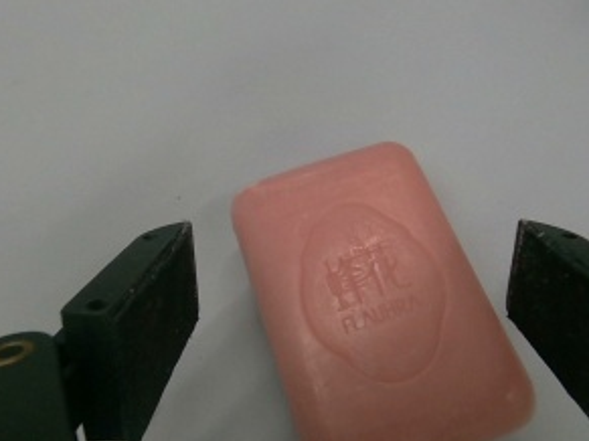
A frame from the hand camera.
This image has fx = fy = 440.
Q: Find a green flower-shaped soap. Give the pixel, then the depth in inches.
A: This photo doesn't show any green flower-shaped soap.
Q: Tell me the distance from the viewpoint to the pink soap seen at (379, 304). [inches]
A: 4.0 inches
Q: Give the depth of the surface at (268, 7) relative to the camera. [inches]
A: 7.1 inches
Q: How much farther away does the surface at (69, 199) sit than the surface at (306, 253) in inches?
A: 1.7 inches
